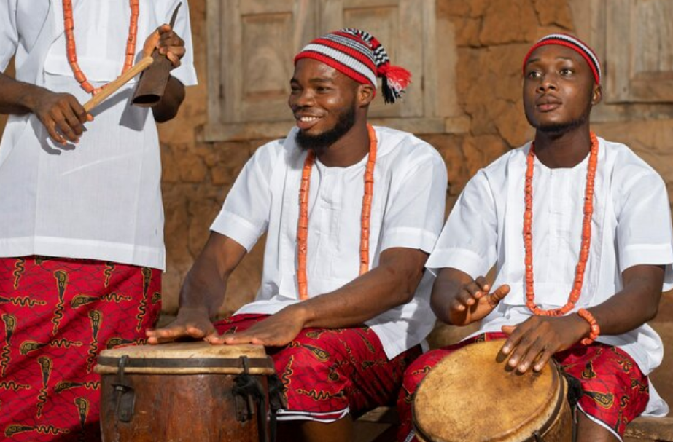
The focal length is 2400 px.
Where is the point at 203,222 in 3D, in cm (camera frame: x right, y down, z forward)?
(-75, 1, 1356)

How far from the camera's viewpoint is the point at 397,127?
41.9 ft

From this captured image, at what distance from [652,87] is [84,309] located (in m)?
4.59

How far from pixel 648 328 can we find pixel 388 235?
1.01 m

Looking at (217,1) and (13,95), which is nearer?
(13,95)

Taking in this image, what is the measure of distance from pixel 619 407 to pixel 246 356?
1177 millimetres

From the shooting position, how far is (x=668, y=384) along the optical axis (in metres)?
10.7

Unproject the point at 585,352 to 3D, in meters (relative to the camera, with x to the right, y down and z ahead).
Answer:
(0.79, 0.42, 7.59)

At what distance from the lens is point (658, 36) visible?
1181 cm

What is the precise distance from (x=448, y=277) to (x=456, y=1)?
458 centimetres

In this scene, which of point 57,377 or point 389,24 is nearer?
point 57,377

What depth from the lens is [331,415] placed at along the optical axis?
766 cm

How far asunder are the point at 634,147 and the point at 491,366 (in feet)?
16.2

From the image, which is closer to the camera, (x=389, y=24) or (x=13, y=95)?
(x=13, y=95)

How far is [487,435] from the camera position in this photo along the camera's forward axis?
645 centimetres

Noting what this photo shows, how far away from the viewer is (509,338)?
6875mm

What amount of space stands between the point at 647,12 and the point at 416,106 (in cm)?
150

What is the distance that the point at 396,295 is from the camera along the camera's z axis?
818cm

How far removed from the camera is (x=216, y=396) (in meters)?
6.79

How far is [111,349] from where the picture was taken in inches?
274

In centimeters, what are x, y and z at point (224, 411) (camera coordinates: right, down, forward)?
(-32, 54, 680)
